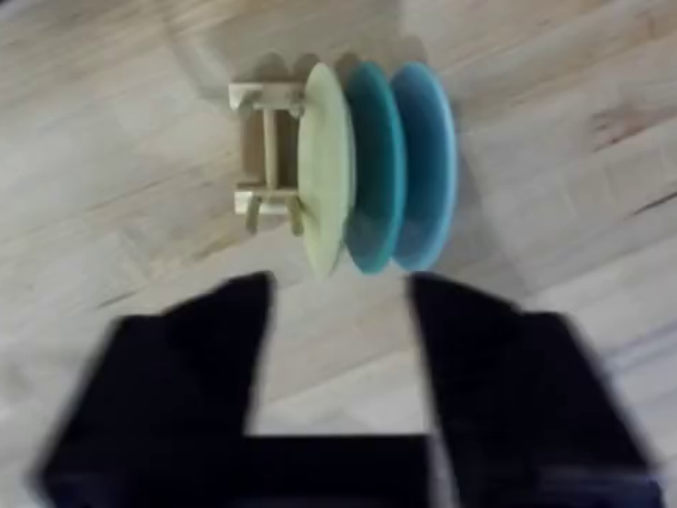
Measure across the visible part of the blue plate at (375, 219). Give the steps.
Real size ≈ 10.4 cm
Opposite edges: (375, 64), (375, 273)
Apparent size = 273 − 64 = 209 px
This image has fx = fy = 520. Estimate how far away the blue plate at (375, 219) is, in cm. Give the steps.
Depth = focal length × real size / apparent size = 520 × 10.4 / 209 = 25.9 cm
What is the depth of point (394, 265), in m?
0.380
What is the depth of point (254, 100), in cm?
31.2
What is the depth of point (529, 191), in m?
0.366
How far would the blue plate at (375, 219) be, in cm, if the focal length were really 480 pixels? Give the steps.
Depth = focal length × real size / apparent size = 480 × 10.4 / 209 = 23.9 cm
